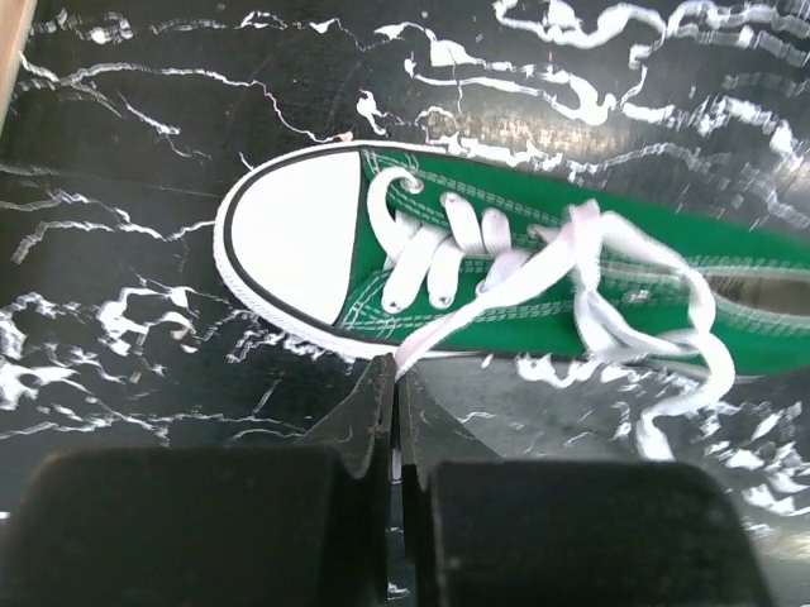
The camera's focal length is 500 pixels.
For my lab report, what is the width of the white toe cap at 294,221?

47 mm

distance camera the shoe at 370,247

185 mm

What distance separates the shoe at 370,247 from the white toe cap at 294,221?

31 mm

